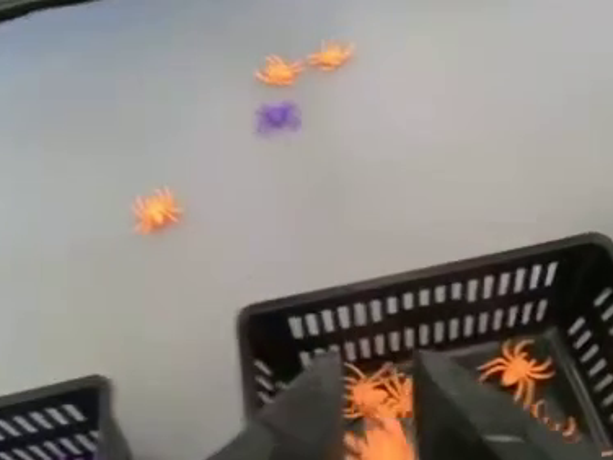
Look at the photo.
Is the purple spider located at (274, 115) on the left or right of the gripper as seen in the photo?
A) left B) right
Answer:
A
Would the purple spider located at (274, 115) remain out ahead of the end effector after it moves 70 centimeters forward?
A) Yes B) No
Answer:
B
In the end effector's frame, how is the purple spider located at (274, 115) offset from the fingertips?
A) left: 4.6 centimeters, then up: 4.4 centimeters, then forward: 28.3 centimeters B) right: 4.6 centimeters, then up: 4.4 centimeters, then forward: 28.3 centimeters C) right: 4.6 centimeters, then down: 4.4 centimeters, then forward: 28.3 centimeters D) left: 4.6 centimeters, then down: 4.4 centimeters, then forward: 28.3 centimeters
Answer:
A
